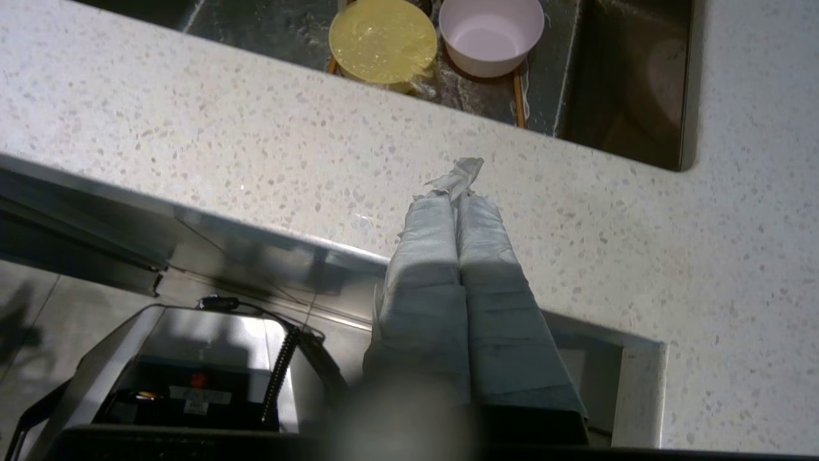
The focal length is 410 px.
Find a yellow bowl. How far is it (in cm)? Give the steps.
Location: (382, 31)
Opposite edges: (330, 27), (435, 54)
Apparent size = √((435 - 330)² + (54 - 27)²) = 108 px
Real size ≈ 12.3 cm
Depth = focal length × real size / apparent size = 410 × 12.3 / 108 = 46.7 cm
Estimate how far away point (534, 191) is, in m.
0.231
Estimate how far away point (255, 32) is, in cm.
49.9
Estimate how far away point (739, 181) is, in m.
0.240
